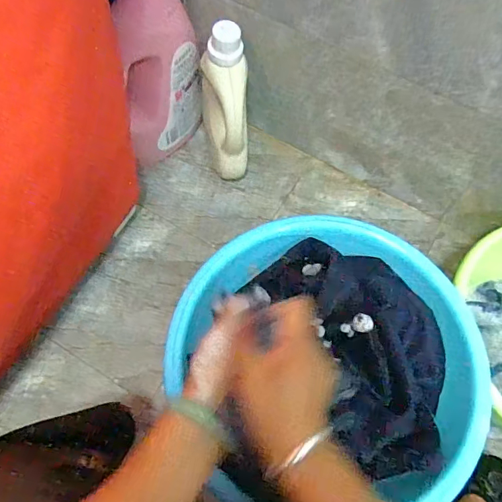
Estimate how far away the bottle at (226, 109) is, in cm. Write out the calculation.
Opposite edges: (224, 19), (223, 179)
Real size ≈ 29.5 cm
Apparent size = √((224 - 223)² + (179 - 19)²) = 160 px
Focal length ≈ 440 px
Depth = focal length · real size / apparent size = 440 · 29.5 / 160 = 81.1 cm
